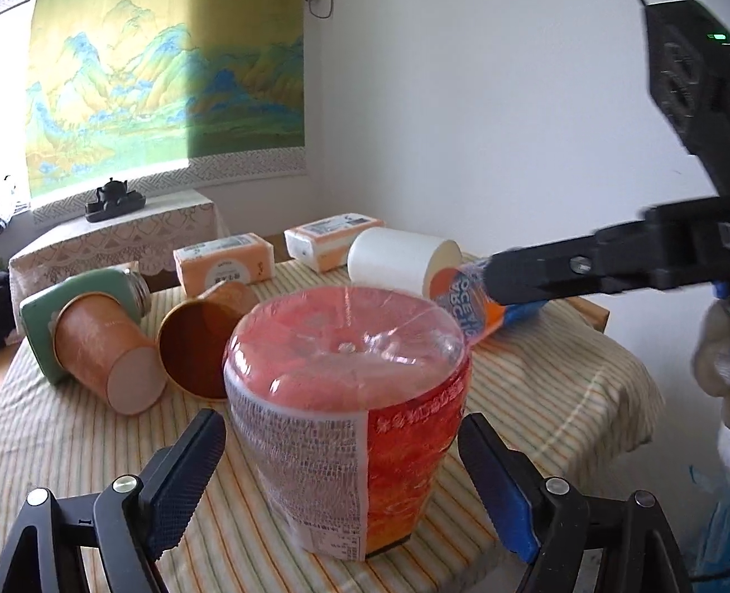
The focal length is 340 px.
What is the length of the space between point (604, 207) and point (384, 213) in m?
0.927

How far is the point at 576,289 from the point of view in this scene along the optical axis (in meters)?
0.095

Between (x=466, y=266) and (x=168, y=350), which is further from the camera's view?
(x=466, y=266)

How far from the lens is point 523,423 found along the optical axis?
0.638 ft

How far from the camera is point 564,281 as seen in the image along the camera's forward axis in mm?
95

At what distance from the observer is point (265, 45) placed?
1356mm

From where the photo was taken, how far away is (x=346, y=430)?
79 millimetres

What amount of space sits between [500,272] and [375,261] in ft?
0.692

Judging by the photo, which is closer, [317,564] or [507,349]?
[317,564]

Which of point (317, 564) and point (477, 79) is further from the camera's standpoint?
point (477, 79)

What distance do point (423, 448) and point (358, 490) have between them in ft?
0.074

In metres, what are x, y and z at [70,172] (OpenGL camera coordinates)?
(-1.337, 0.608, -1.070)

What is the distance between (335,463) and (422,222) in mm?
1253

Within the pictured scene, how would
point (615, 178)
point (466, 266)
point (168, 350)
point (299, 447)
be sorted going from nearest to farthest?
point (299, 447) < point (168, 350) < point (466, 266) < point (615, 178)

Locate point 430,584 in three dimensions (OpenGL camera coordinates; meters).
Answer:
(0.030, -0.119, -0.105)

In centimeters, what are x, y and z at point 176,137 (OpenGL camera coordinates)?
(-87.3, 77.1, -132.4)

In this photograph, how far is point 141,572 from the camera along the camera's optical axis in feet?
0.119

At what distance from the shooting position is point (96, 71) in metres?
0.949

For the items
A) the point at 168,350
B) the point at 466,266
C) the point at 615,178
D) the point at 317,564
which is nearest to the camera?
the point at 317,564

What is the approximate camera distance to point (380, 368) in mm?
91

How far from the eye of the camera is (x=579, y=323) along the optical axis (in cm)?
31.0

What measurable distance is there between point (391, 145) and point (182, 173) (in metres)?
0.978

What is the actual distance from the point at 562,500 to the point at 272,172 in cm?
182.4
